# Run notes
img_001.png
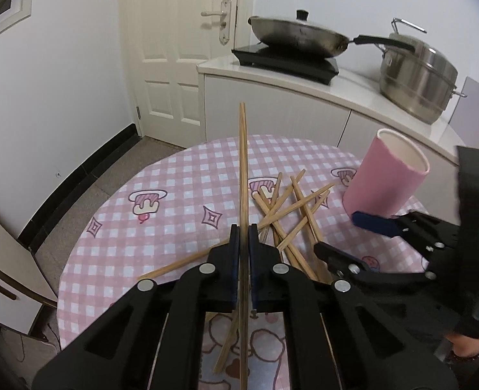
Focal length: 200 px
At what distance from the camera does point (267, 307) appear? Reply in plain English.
Somewhere near 7.0 centimetres.
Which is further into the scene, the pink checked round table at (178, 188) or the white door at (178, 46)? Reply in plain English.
My answer is the white door.
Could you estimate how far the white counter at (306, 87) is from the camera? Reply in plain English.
I'd say 37.3 centimetres.
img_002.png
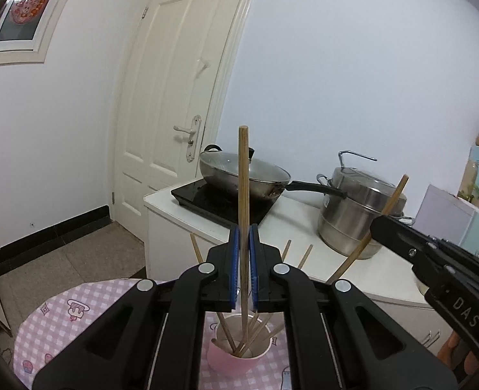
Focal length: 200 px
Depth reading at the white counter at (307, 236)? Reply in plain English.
About 60.1 centimetres from the camera.
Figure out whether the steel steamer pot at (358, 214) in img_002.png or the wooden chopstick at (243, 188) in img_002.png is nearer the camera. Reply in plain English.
The wooden chopstick is closest.
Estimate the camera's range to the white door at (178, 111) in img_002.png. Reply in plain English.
Somewhere near 99.9 centimetres.
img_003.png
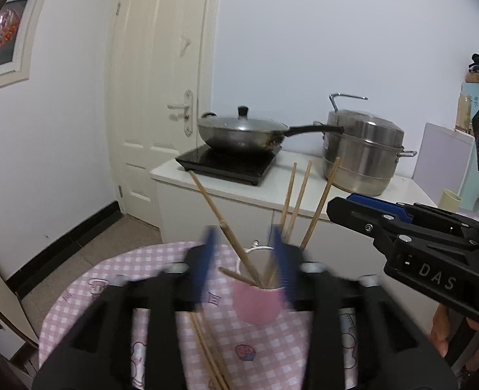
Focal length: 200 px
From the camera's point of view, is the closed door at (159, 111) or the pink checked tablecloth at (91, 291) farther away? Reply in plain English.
Looks like the closed door.
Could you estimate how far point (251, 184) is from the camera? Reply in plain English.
It's about 56.0 centimetres away.
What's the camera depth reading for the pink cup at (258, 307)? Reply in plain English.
The camera is 23.6 centimetres from the pink cup at (258, 307).
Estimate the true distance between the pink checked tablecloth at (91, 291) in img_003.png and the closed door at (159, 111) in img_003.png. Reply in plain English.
105.0 centimetres
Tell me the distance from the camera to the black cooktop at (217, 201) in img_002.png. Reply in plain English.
Roughly 60.2 centimetres.
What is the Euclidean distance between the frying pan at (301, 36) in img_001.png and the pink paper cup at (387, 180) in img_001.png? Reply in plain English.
Looks like 43.9 centimetres.
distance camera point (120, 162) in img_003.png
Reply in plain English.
Approximately 136.4 centimetres.
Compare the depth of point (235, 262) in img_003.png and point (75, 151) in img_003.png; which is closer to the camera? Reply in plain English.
Going with point (235, 262) in img_003.png.
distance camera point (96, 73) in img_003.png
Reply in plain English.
Roughly 99.4 centimetres from the viewpoint.
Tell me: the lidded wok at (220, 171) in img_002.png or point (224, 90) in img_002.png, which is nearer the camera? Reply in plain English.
The lidded wok at (220, 171) in img_002.png, I think.
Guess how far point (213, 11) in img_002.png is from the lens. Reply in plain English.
Maybe 74.9 centimetres.
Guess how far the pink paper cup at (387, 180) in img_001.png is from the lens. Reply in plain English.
I'd say 16.6 centimetres.
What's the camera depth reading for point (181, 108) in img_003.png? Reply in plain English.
Around 94.7 centimetres.
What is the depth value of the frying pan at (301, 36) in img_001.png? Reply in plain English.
Close to 37.1 centimetres.
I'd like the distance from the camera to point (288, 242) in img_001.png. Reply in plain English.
It's 19.0 centimetres away.
